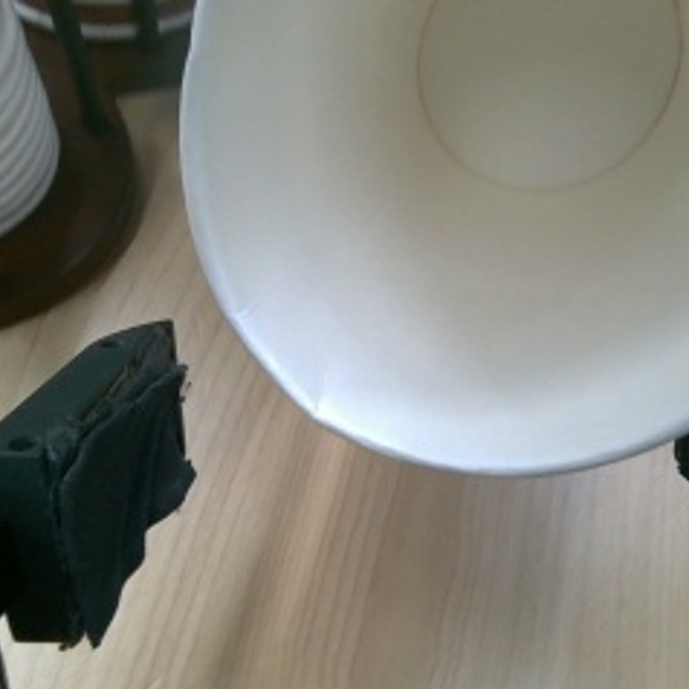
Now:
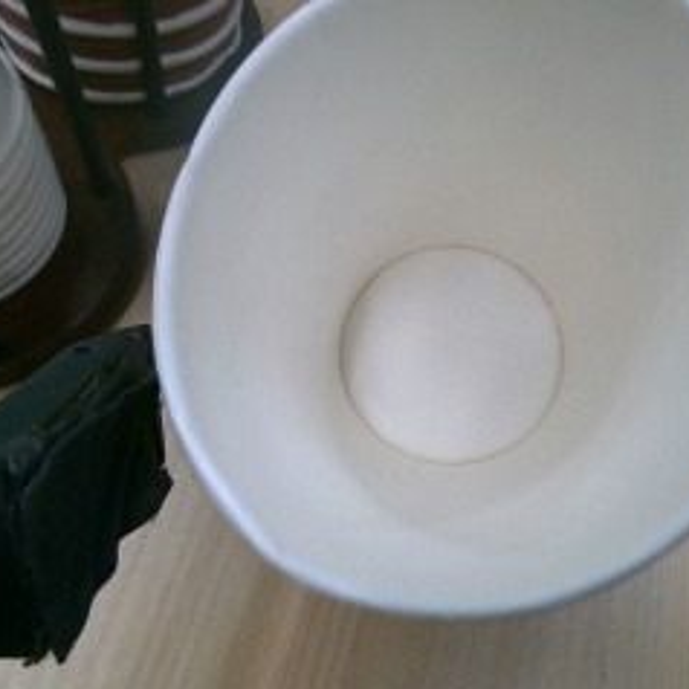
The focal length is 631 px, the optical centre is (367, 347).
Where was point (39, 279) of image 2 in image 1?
[35, 216]
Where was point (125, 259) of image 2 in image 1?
[124, 196]
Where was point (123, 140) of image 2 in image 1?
[117, 74]
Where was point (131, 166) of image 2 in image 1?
[126, 104]
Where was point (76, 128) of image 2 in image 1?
[71, 55]
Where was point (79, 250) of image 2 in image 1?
[76, 187]
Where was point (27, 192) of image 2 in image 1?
[22, 118]
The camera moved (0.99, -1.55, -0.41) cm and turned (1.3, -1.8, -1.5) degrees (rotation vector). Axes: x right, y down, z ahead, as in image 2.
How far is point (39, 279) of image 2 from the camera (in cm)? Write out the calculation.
Same point in image 1: (35, 216)
Lens distortion: small
Without the rotation = (35, 216) rotated by (-1.3, 1.8, 1.5) degrees = (65, 225)
Parallax in y = 225 - 279 = -54 px
Pixels from centre = 225 - 347 = -122 px
Depth = (focal length * move down - pixels from centre * move ahead) / parallax = (631 * (-1.55) - (-122) * (-0.41)) / (-54) = (-978.05 - 50.02) / (-54) = -1028.07 / (-54) = 19.0 cm
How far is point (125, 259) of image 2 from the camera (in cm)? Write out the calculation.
Same point in image 1: (124, 196)
Lens distortion: small
Without the rotation = (124, 196) rotated by (-1.3, 1.8, 1.5) degrees = (151, 207)
Parallax in y = 207 - 259 = -52 px
Pixels from centre = 207 - 347 = -140 px
Depth = (focal length * move down - pixels from centre * move ahead) / parallax = (631 * (-1.55) - (-140) * (-0.41)) / (-52) = (-978.05 - 57.4) / (-52) = -1035.45 / (-52) = 19.9 cm
